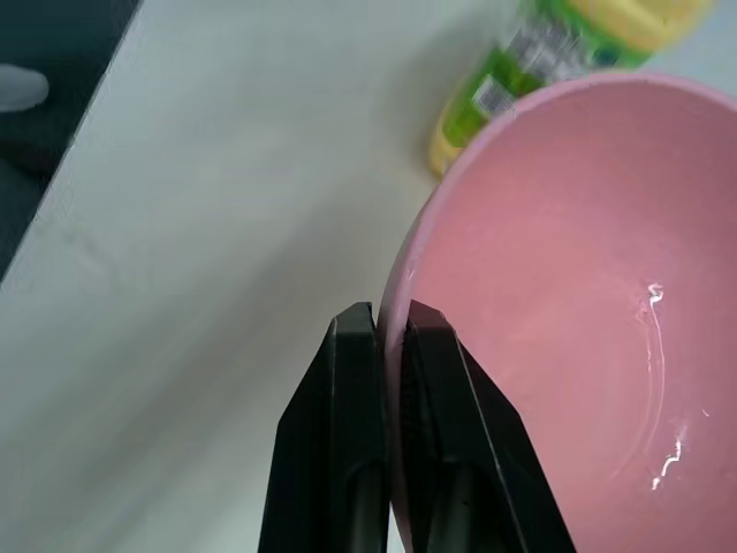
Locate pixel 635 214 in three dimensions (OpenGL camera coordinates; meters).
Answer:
(0.084, 0.019, -0.139)

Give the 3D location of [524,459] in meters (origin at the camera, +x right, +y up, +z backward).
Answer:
(0.022, -0.025, -0.061)

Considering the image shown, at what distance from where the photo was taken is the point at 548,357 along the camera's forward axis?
140mm

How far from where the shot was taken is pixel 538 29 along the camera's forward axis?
173 millimetres

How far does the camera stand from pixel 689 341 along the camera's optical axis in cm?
15.1

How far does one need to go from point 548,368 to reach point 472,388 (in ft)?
0.279

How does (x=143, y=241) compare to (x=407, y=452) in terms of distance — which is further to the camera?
(x=143, y=241)

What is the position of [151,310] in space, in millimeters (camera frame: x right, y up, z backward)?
(-94, -15, -201)

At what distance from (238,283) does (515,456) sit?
0.572 feet

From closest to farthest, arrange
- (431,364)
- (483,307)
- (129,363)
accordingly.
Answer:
(431,364)
(483,307)
(129,363)

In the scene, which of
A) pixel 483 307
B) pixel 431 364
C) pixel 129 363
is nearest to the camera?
pixel 431 364

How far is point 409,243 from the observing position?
79mm

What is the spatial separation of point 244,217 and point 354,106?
3.63 inches

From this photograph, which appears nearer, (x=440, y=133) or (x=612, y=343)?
(x=612, y=343)

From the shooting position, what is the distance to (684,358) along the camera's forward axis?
0.151 meters

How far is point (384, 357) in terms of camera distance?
0.076 m

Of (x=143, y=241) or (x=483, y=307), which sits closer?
(x=483, y=307)

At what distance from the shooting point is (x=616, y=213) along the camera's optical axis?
0.138 m

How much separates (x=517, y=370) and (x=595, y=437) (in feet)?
0.124

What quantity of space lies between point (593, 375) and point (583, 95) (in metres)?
0.092

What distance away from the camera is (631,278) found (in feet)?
0.485

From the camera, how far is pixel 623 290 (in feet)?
0.485
